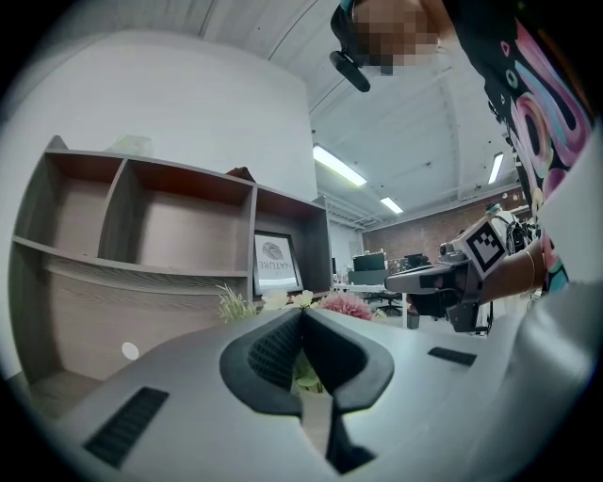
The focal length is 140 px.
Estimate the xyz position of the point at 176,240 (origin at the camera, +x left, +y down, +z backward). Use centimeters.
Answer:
(34.2, 0.1, -31.2)

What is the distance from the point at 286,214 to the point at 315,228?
0.396ft

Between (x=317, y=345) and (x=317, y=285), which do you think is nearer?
(x=317, y=345)

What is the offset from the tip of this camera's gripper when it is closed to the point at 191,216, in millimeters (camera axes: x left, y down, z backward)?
(327, -123, -236)

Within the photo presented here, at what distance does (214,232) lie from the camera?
0.379 m

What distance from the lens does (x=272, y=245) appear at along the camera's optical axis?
1.515ft

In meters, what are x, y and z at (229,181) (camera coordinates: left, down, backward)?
(0.185, -0.149, -0.320)

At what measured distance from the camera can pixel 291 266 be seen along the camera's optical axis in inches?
18.41

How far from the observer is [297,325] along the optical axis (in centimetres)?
9.3

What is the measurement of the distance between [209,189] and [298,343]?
41.5 centimetres

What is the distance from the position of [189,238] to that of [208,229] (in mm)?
60

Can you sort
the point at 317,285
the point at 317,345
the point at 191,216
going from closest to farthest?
1. the point at 317,345
2. the point at 191,216
3. the point at 317,285

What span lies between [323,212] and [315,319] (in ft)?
1.511

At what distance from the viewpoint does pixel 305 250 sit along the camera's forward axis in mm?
547

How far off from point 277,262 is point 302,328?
0.360m

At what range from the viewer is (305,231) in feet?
1.844

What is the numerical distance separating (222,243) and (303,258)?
0.295m

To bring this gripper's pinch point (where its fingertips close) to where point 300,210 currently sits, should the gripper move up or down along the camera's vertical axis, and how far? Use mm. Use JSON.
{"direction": "up", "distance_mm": 162}

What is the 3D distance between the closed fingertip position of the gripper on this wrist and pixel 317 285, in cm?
39.3

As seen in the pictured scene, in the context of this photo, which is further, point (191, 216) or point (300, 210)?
point (300, 210)

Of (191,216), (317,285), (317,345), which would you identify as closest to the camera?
(317,345)

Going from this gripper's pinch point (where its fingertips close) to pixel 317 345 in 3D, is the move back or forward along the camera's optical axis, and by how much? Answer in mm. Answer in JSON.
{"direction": "back", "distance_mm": 27}

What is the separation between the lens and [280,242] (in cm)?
48.4

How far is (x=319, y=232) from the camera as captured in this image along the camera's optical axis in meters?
0.512

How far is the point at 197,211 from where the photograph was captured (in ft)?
1.169

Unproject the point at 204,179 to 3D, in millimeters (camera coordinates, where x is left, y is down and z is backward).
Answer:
(244, -152, -299)
